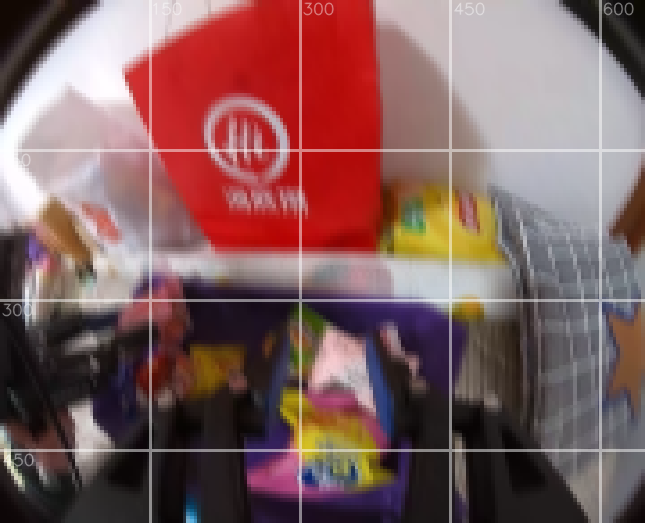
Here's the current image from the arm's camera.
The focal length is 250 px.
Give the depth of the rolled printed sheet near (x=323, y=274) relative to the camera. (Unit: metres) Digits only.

0.227

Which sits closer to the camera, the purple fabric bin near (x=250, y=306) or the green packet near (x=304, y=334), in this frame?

green packet

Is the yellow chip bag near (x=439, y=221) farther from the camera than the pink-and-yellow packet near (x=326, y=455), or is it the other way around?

yellow chip bag

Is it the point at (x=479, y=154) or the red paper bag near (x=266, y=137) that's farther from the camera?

point at (x=479, y=154)

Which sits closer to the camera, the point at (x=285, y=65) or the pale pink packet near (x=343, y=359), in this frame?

point at (x=285, y=65)

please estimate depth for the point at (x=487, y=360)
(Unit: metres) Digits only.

0.198

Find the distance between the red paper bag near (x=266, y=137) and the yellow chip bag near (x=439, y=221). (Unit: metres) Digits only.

0.195

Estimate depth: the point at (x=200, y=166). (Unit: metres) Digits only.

0.209

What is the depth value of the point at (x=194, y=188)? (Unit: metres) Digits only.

0.237

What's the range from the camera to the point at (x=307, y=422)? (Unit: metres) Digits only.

0.137

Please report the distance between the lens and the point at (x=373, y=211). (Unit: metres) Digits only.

0.217

